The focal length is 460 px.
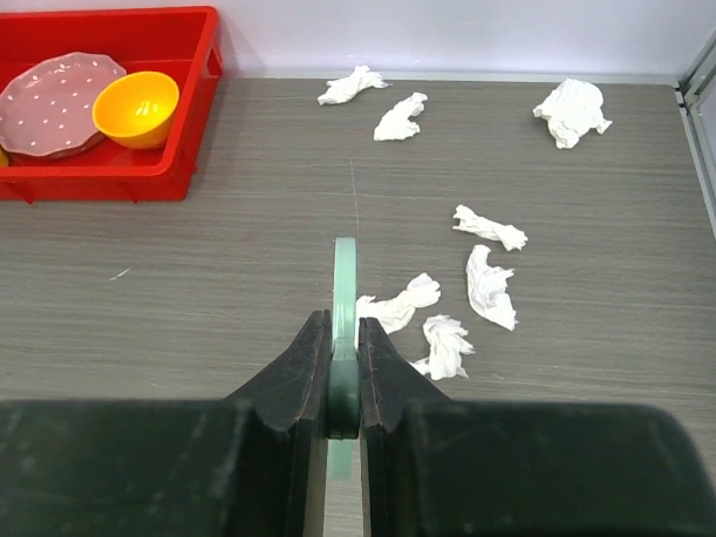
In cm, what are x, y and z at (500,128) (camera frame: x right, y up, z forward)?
(18.5, 18.1, 59.3)

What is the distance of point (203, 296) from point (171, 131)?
193 millimetres

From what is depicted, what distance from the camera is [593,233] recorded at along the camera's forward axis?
51.6cm

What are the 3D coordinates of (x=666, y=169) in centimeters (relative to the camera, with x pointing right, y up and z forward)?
(37.0, 11.9, 54.8)

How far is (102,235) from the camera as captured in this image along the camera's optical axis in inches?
22.05

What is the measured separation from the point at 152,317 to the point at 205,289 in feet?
0.212

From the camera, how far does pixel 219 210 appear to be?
0.565 m

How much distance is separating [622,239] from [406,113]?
300 mm

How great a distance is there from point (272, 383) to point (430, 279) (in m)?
0.426

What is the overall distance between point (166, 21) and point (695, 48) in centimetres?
71.4

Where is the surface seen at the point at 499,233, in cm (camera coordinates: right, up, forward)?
(15.7, 3.8, 50.8)

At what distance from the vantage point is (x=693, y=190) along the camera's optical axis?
53.2cm

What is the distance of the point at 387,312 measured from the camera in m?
0.482

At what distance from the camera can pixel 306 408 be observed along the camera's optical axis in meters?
0.075

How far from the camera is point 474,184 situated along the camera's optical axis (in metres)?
0.557

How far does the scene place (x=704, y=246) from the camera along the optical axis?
49.9 cm

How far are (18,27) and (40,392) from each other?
548mm

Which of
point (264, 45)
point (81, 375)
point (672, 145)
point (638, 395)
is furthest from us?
point (264, 45)

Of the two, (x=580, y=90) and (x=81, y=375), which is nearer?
(x=81, y=375)

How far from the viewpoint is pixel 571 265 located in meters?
0.500

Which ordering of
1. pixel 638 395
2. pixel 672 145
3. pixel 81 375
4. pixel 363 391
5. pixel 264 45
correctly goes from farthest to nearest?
1. pixel 264 45
2. pixel 672 145
3. pixel 81 375
4. pixel 638 395
5. pixel 363 391

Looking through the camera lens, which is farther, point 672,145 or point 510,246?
point 672,145
